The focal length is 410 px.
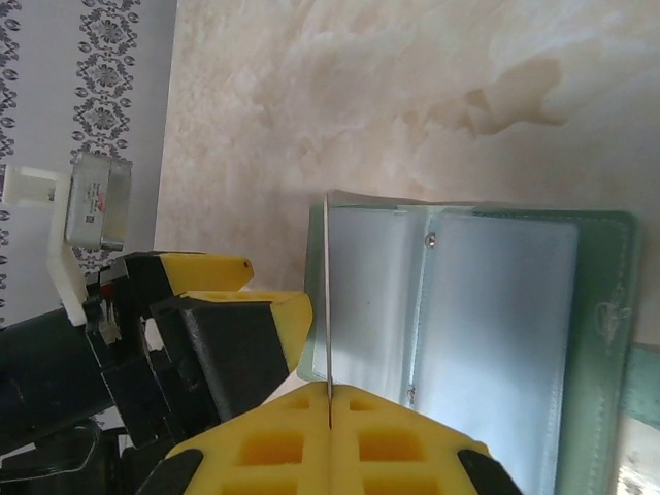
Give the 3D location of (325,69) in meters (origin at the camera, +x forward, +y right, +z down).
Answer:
(0.261, -0.003, -0.118)

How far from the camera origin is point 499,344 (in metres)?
0.152

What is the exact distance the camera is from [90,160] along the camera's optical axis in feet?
0.588

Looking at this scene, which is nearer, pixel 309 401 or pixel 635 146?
pixel 309 401

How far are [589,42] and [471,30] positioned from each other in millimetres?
52

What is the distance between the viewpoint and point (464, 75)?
0.578 feet

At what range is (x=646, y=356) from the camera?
4.73 inches

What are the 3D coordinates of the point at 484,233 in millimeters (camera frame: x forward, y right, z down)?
(160, 61, -7)

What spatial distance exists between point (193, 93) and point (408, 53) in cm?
34.2

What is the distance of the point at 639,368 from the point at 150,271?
0.254 m

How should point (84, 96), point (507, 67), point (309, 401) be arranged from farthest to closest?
point (84, 96)
point (507, 67)
point (309, 401)

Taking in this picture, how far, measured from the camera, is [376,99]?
0.220 metres

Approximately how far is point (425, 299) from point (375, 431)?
4.54 inches

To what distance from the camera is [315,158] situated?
0.869 feet

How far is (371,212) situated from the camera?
210 mm

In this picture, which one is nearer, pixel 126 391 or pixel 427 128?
pixel 126 391

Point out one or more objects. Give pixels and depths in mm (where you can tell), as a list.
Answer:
- credit card (327,289)
- card holder (495,309): 154 mm

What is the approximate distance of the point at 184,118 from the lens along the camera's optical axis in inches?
19.42
